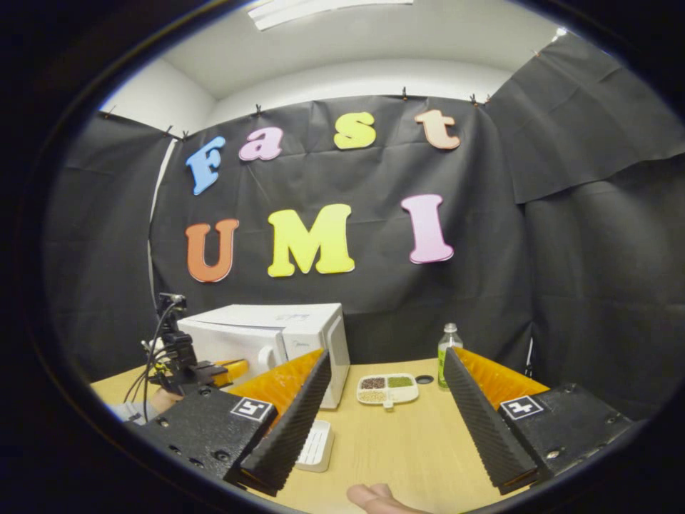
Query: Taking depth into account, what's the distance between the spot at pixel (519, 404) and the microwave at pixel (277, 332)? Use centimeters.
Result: approx. 45.6 centimeters
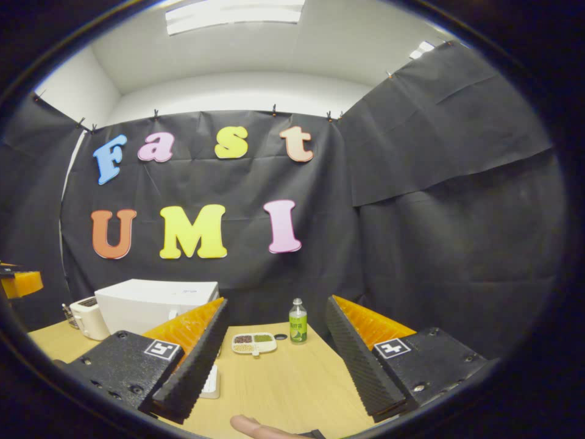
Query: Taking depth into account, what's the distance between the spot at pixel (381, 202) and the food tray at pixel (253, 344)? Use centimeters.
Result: approx. 87.8 centimeters
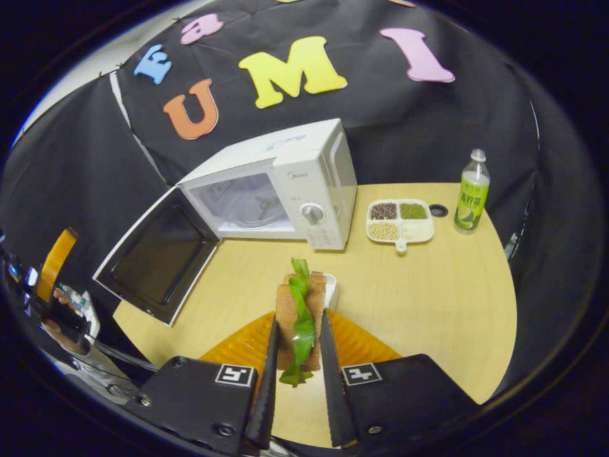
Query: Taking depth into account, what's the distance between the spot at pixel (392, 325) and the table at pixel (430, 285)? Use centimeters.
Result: approx. 10.9 centimeters
